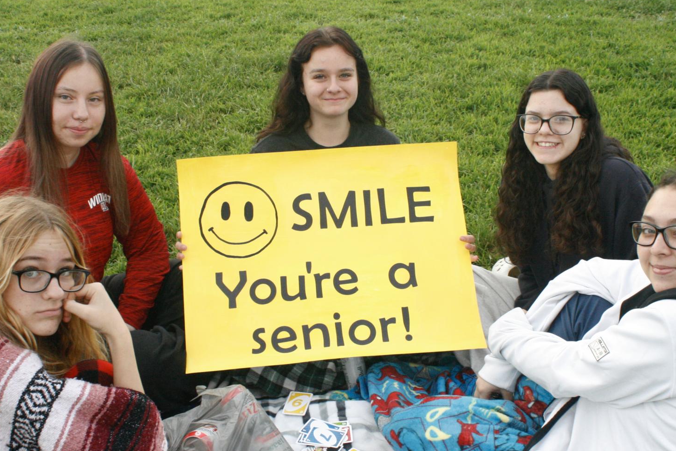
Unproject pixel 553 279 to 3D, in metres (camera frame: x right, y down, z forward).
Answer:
(0.99, 0.25, 3.05)

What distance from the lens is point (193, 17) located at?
9.29 metres

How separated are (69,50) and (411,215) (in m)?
1.74

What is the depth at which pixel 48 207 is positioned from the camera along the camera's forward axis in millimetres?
2237

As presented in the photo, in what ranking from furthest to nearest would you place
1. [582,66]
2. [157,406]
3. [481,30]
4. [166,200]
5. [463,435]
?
1. [481,30]
2. [582,66]
3. [166,200]
4. [157,406]
5. [463,435]

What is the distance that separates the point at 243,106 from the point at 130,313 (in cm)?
364

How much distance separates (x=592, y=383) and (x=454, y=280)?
0.94 metres

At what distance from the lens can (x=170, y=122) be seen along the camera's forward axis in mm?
6359

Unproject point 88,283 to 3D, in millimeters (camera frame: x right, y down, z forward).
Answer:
(-993, 231, 2655)

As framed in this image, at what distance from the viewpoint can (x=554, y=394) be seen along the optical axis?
2.42 metres

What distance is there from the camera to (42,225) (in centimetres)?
215

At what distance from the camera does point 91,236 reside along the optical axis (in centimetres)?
329

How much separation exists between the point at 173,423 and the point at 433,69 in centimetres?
558

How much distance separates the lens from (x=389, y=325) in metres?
2.96

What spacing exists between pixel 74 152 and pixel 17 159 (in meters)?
0.30

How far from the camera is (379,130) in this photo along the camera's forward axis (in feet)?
12.7

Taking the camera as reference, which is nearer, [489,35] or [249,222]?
[249,222]

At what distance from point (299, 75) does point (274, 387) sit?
167cm

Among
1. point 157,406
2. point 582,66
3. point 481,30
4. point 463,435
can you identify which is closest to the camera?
point 463,435

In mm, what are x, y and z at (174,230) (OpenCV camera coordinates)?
(-1155, 36, 4719)

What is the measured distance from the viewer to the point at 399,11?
378 inches

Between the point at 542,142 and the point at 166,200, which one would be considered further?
the point at 166,200

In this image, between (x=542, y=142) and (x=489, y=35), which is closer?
(x=542, y=142)
